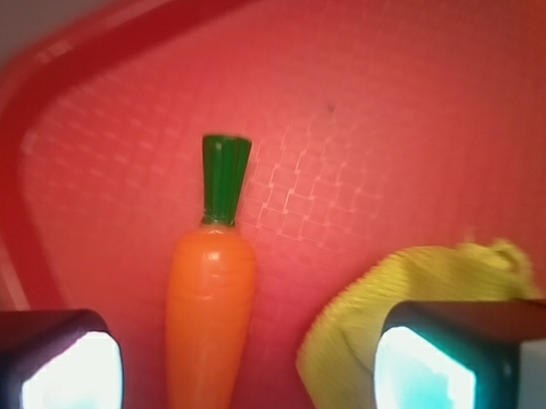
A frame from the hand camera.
(1) Of pixel x=135, y=360 and pixel x=432, y=25, which lies nearer to the camera?
Solution: Pixel x=135, y=360, by the look of it.
(2) quick check: pixel x=75, y=69 or pixel x=340, y=315 closer to cam?
Solution: That's pixel x=340, y=315.
(3) Distance, pixel x=340, y=315 to pixel x=130, y=388?
Solution: It comes to 8.4 centimeters.
